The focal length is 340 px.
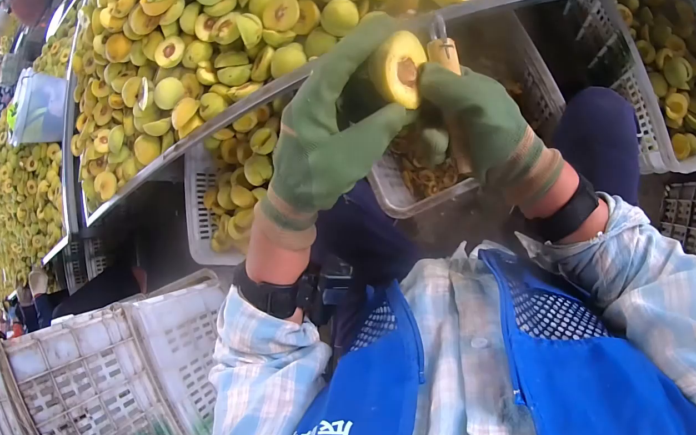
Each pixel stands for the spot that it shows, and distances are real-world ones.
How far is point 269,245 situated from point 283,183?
53 mm

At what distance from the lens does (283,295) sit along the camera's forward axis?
28.8 cm

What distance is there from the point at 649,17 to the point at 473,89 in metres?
0.688

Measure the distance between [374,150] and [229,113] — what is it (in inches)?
14.37

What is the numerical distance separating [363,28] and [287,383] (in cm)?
26.8

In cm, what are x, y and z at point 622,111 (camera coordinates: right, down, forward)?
(31.4, -13.1, 29.1)

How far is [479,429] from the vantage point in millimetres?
148

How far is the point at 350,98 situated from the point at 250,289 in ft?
0.595

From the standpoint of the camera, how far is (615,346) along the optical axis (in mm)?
169

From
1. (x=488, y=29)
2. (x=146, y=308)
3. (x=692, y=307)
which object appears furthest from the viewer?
(x=488, y=29)

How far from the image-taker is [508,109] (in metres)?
0.232

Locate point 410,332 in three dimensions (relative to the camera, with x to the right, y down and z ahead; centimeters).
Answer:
(4.2, 8.2, 23.0)

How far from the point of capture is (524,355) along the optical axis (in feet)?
0.561

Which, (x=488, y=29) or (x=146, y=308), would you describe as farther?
(x=488, y=29)

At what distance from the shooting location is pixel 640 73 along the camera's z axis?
397 millimetres

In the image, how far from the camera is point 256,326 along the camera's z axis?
0.281 m

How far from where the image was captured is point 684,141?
1.394 feet

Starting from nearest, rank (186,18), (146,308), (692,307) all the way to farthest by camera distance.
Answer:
(692,307) → (186,18) → (146,308)

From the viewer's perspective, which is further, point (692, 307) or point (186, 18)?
point (186, 18)

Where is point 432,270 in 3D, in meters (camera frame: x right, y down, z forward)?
(0.075, 0.048, 0.298)

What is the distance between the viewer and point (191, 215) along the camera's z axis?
0.769 metres

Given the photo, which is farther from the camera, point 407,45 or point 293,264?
point 293,264

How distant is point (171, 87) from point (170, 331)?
1.409ft
